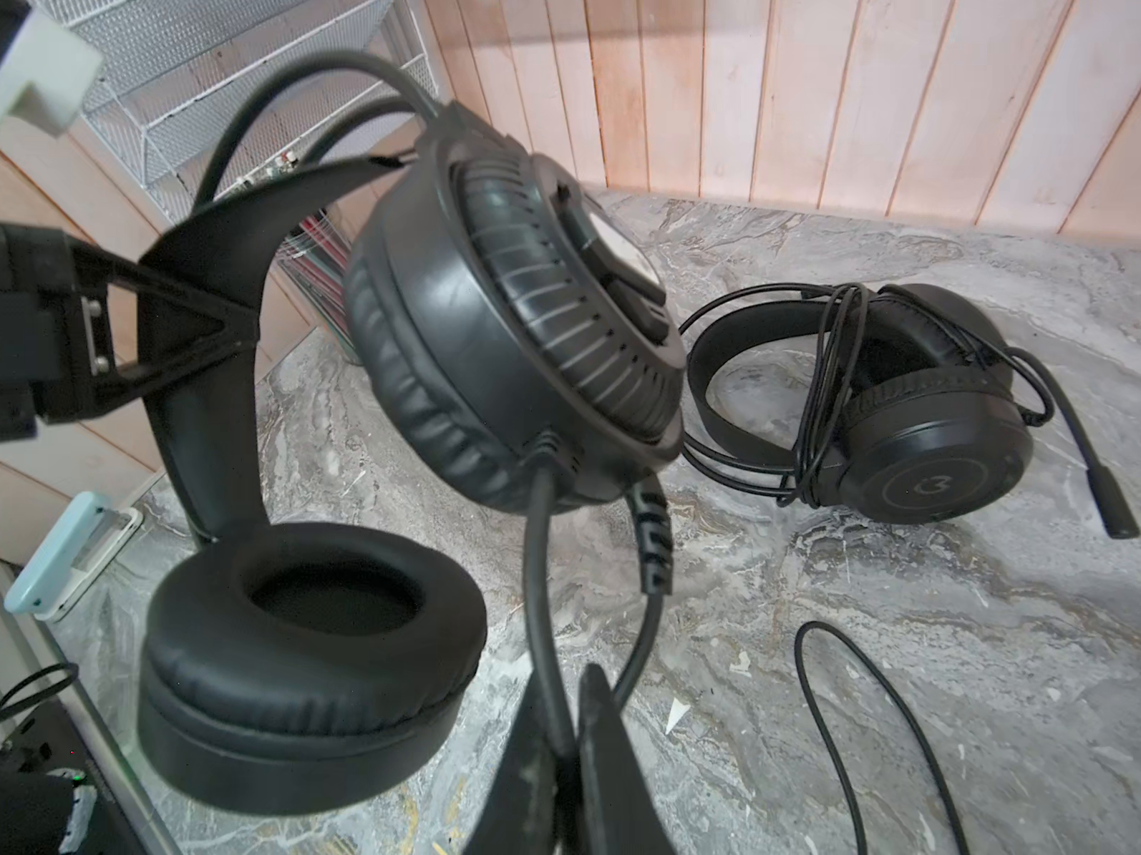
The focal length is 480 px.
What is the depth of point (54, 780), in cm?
30.3
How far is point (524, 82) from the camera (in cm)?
64.6
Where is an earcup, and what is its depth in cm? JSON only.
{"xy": [285, 671], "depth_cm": 12.4}
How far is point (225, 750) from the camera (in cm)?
11.8
